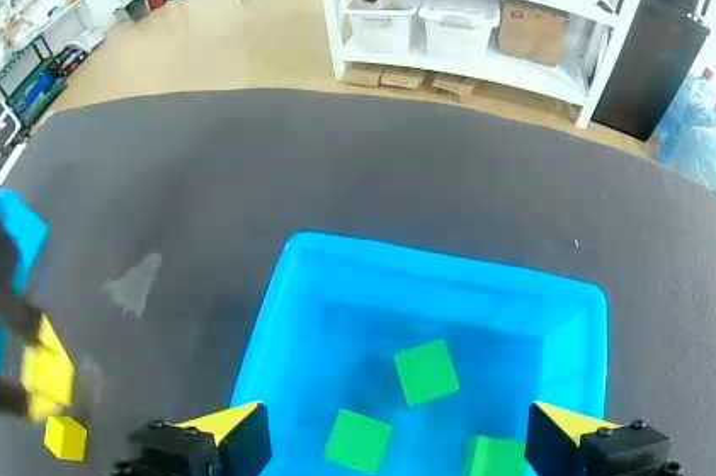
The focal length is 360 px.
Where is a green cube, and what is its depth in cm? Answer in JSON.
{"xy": [427, 374], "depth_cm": 18.6}
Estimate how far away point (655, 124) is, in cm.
117.8
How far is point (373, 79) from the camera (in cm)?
136.1
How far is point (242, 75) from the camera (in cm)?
145.2
